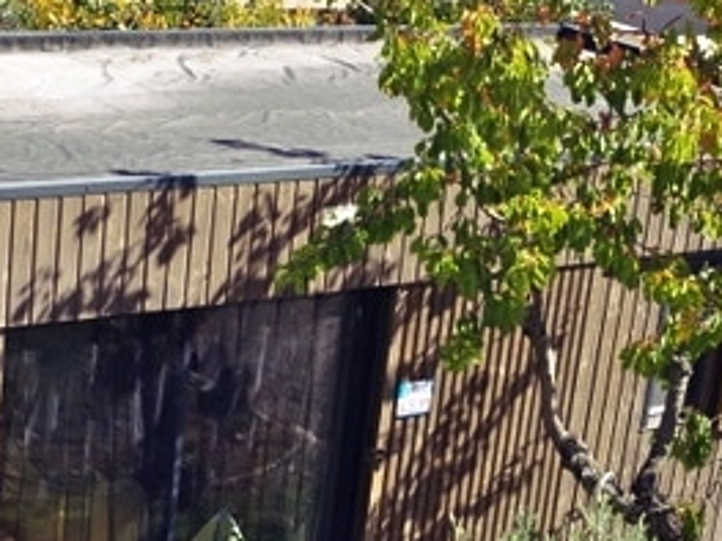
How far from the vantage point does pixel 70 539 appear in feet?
33.8

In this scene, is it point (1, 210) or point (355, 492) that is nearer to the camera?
point (1, 210)

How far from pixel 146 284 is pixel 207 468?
4.66ft

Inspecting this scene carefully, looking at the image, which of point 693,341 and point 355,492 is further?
point 355,492

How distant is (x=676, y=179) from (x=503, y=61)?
102cm

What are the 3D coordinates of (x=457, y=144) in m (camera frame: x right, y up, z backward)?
(0.47, 0.62, -9.22)

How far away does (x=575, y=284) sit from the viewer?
12.1m

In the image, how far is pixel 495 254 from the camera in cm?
963

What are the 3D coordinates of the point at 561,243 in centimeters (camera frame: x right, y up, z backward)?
(102, 14, -952)

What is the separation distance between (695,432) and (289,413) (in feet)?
8.40

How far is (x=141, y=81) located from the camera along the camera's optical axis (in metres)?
12.8

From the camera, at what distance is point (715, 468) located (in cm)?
1344

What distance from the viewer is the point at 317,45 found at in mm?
15259

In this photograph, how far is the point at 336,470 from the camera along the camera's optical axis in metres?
11.4

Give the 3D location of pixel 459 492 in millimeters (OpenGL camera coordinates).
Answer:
(627, -1412, -11846)

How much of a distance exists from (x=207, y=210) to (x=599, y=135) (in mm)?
2115

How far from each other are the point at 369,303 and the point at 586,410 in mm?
2109

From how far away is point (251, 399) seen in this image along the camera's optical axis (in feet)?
35.4

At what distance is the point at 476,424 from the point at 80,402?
9.32ft

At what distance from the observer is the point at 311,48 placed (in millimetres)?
15141

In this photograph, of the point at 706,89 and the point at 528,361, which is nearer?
the point at 706,89
